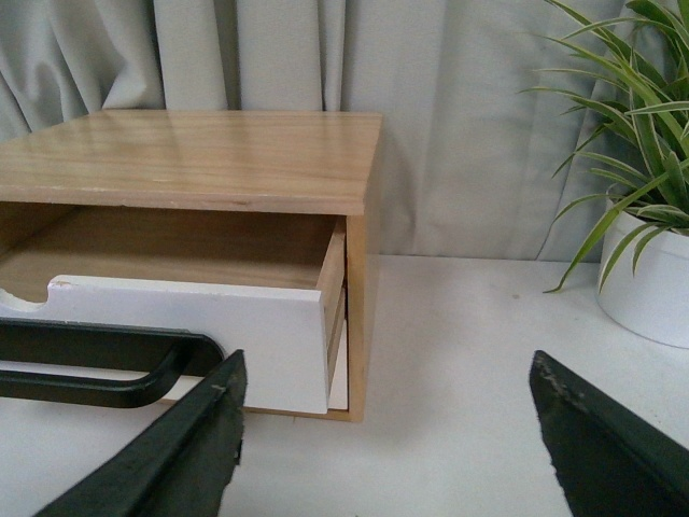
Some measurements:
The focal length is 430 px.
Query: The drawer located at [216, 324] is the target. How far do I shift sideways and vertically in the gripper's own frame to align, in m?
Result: 0.071m left, 0.061m down.
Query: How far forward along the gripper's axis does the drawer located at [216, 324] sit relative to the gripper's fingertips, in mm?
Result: 91mm.
